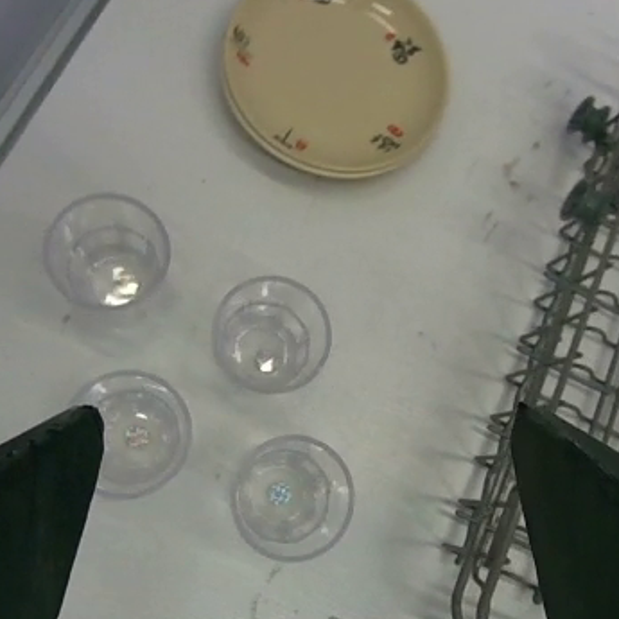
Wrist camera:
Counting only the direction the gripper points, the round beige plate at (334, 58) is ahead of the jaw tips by 14.6 in.
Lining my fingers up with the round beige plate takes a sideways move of 0.3 in to the right.
